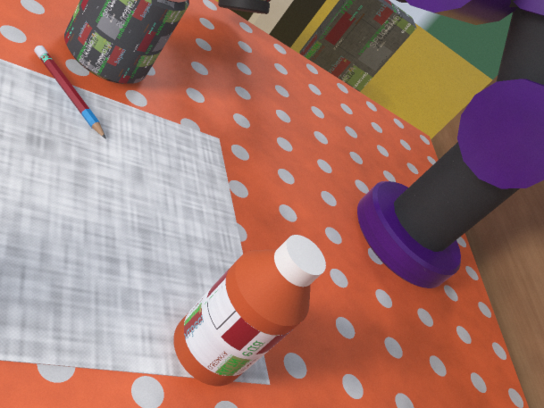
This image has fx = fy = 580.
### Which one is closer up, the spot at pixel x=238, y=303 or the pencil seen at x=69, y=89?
the spot at pixel x=238, y=303

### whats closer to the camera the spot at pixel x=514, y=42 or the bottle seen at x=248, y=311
the bottle seen at x=248, y=311

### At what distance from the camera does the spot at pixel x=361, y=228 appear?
65 cm

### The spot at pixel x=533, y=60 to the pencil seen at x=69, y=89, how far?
42 cm

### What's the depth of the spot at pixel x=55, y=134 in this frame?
47 cm

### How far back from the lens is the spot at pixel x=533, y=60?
53 cm

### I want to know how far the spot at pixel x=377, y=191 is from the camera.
66 cm

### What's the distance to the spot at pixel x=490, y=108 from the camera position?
55 cm

